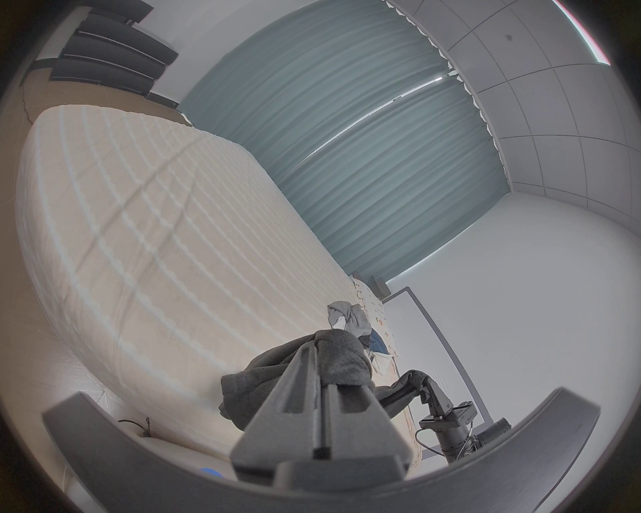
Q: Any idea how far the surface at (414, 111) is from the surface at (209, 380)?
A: 2.31 m.
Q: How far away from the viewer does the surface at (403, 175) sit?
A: 1.58 m.
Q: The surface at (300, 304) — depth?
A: 0.63 m.
